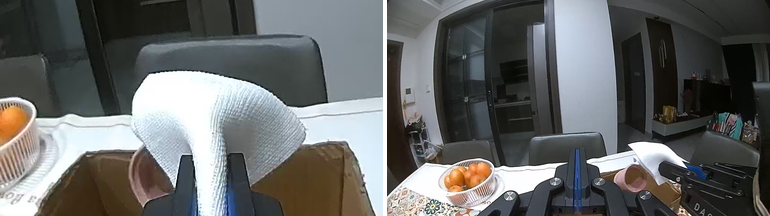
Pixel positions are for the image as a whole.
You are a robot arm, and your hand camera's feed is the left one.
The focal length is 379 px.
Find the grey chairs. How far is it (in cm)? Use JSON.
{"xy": [235, 61], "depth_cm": 69.7}
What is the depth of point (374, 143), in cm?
50.7
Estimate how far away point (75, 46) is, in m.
1.765
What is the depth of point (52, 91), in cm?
80.0
